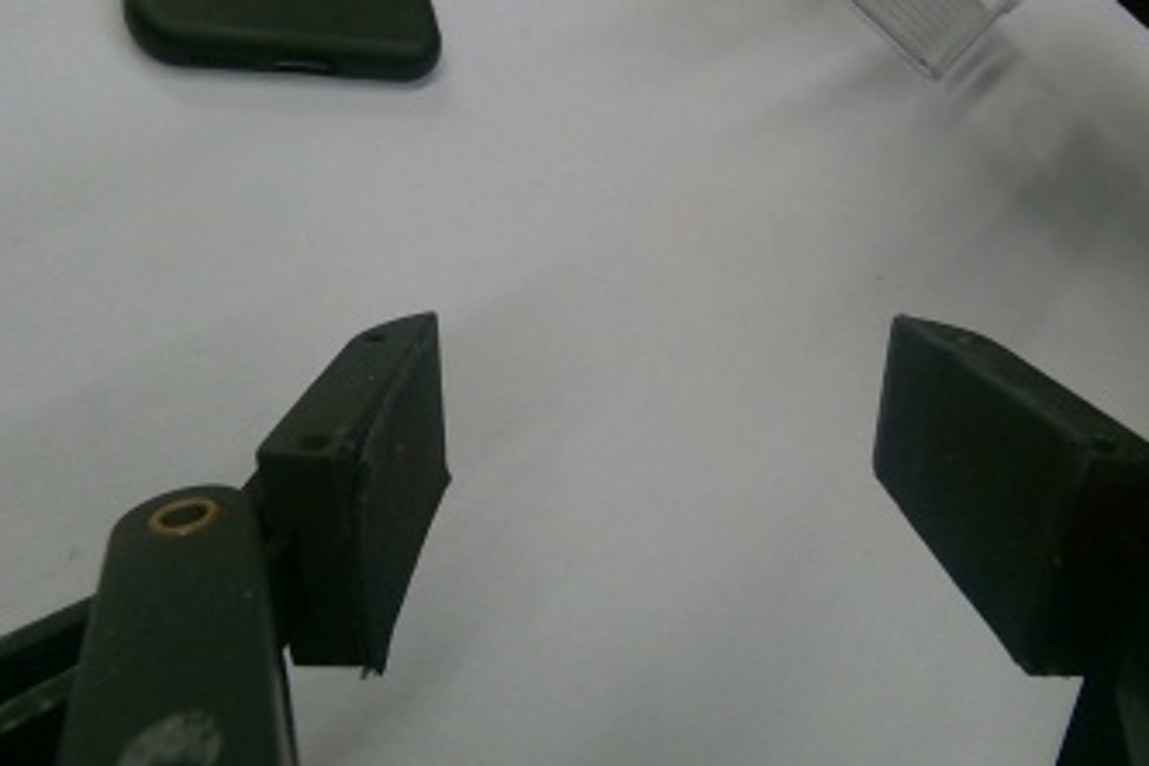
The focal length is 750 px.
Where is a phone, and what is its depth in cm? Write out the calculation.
Pixel: (305, 8)
Edge pixels: (125, 12), (433, 12)
Span in pixels = 433 - 125 = 308 px
Actual span ≈ 7.6 cm
Depth = focal length × actual span / span in pixels = 750 × 7.6 / 308 = 18.5 cm
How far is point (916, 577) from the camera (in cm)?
19.9
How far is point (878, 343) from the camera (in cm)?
23.6
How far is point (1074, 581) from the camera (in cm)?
7.4
